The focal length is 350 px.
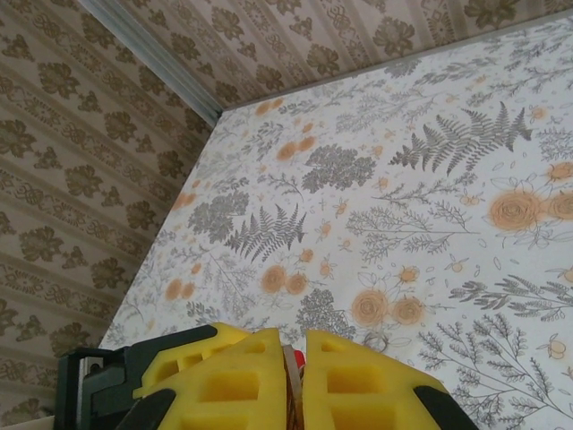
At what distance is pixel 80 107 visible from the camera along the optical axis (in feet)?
2.247

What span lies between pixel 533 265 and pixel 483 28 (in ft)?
1.237

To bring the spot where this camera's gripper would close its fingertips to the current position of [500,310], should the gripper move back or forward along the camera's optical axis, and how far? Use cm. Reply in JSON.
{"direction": "forward", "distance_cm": 20.8}

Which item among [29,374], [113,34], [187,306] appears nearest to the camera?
[187,306]

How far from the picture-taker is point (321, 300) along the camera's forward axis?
1.352 ft

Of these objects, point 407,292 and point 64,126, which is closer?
point 407,292

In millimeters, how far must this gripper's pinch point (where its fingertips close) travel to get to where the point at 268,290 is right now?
384

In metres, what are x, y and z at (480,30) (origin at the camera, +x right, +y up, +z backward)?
(0.279, 0.268, -0.504)

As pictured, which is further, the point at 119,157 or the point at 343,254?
the point at 119,157

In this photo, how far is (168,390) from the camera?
6.3cm

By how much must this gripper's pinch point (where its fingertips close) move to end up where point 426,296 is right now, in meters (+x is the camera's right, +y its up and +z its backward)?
(0.135, -0.046, -0.251)

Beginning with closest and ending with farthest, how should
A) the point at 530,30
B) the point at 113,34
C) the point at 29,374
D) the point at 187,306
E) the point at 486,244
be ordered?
the point at 486,244 < the point at 530,30 < the point at 187,306 < the point at 29,374 < the point at 113,34

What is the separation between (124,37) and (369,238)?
0.683 m

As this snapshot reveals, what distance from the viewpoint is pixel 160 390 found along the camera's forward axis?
6.3 cm

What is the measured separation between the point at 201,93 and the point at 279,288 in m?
0.600

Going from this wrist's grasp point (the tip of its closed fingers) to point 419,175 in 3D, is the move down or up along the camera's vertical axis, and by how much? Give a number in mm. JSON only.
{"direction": "up", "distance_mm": 84}

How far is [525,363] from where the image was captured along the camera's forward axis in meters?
0.273

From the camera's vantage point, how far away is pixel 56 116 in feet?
2.148

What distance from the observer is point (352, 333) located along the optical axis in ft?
1.212

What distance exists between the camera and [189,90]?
33.31 inches

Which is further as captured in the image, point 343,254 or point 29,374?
point 29,374

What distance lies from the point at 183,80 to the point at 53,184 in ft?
1.217

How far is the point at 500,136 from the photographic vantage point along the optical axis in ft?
1.270

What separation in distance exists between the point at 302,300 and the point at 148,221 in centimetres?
50.5

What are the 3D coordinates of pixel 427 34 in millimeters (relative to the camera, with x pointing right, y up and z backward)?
(215, 280, -539)

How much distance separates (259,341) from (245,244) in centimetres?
46.6

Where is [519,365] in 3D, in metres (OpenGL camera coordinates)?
(0.183, -0.119, -0.275)
